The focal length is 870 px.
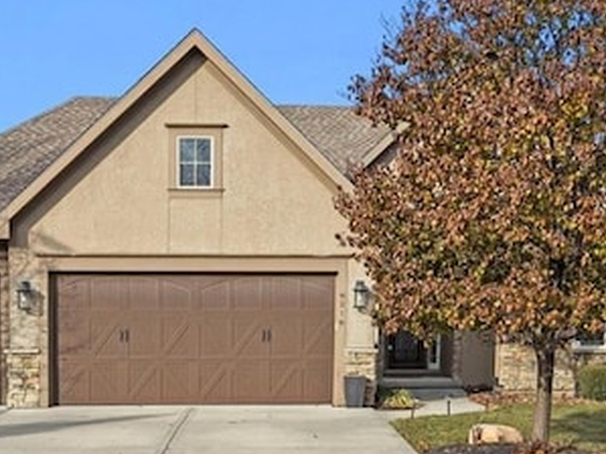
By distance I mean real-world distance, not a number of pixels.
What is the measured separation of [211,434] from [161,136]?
600cm

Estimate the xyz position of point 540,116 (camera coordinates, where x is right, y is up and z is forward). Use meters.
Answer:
(2.39, 1.12, 9.08)

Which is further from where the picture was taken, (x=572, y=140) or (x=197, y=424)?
(x=197, y=424)

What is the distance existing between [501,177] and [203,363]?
850 centimetres

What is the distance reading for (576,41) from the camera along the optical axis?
10112 millimetres

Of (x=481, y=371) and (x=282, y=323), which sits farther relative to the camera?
(x=481, y=371)

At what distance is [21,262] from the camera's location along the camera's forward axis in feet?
52.3

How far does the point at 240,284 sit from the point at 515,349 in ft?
20.6

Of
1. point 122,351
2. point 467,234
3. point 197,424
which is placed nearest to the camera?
point 467,234

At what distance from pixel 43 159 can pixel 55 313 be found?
518cm

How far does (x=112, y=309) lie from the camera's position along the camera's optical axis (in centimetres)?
1615

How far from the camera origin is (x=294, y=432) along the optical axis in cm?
1300

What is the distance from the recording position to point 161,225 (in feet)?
52.9

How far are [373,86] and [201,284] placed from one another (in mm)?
6855

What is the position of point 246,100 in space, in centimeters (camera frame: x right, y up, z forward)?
(-106, 235, 1622)

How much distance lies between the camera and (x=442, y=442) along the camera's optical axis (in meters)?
12.0

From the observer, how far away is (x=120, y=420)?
1408 centimetres

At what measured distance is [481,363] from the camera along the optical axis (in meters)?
19.6

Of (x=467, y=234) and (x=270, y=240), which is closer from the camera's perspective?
(x=467, y=234)

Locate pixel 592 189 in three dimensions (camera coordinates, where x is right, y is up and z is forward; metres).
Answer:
(3.07, 0.40, 9.57)

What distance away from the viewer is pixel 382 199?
33.2ft

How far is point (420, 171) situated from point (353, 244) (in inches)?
59.4

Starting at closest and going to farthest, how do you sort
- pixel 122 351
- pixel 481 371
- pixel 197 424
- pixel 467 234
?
pixel 467 234 → pixel 197 424 → pixel 122 351 → pixel 481 371
